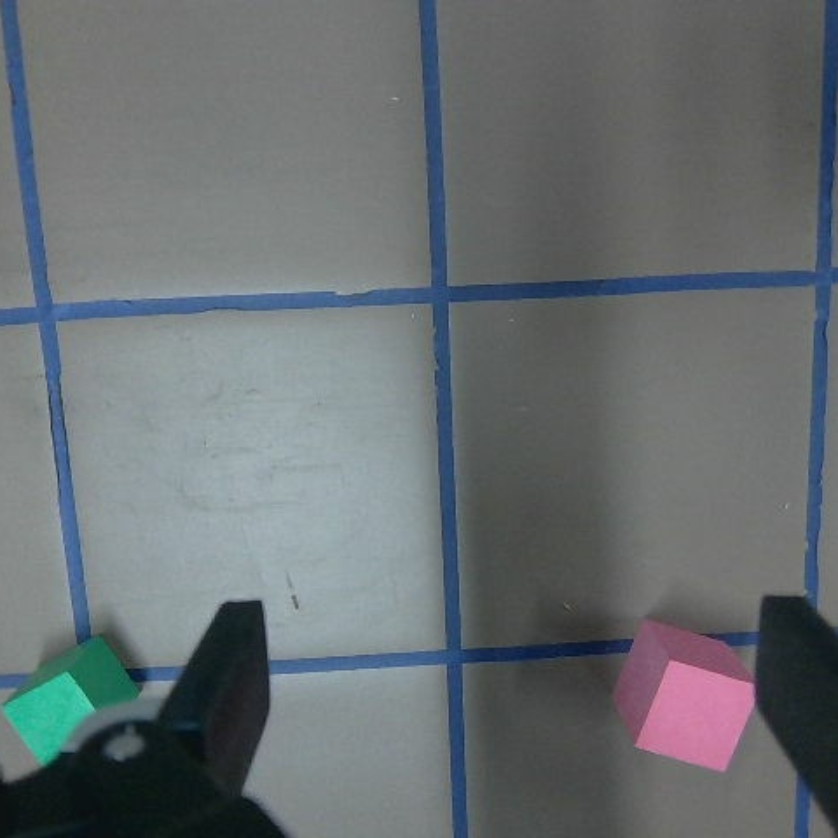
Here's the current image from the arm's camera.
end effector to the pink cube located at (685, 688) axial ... 31 centimetres
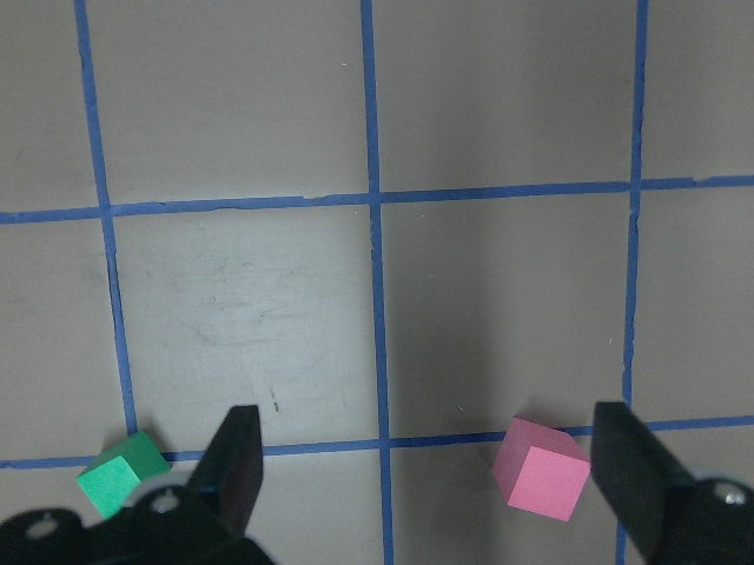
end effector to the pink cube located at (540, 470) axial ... 30 centimetres
